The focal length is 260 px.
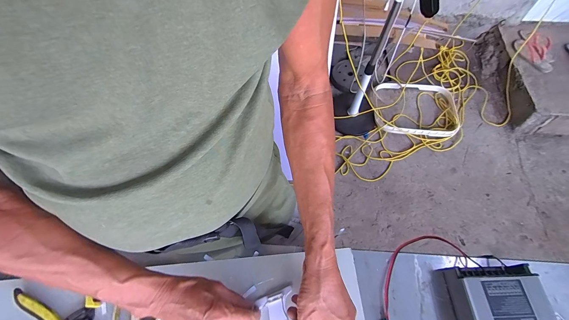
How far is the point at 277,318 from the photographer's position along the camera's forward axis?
393mm

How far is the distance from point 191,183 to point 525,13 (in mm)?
2031

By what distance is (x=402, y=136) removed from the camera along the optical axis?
140.2 centimetres

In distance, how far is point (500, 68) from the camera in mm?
1467

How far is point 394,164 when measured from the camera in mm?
1338

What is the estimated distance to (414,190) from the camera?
50.76 inches

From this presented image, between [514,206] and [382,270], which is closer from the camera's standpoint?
[382,270]

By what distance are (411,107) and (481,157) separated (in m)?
0.434

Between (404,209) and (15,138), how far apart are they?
4.329ft

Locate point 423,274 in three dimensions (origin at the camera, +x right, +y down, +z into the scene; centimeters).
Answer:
(22.5, 18.6, 42.4)

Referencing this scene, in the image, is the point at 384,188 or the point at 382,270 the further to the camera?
the point at 384,188

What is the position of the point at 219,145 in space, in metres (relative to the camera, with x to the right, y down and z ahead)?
(-0.067, -0.015, 0.269)

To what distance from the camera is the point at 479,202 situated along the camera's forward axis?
1266mm

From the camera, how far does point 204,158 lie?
26.1cm

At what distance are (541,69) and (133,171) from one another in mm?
1899

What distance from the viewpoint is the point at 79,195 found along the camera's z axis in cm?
22.7

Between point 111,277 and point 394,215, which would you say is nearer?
point 111,277

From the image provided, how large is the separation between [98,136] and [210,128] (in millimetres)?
91

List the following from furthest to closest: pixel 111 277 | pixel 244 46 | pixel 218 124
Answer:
pixel 111 277
pixel 218 124
pixel 244 46

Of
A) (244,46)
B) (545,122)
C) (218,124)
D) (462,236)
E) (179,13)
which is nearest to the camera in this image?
(179,13)

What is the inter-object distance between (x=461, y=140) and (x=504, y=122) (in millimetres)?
270

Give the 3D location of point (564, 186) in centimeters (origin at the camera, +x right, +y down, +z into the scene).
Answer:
(139.1, 12.9, 129.6)

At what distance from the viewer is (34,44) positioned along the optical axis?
0.146 meters
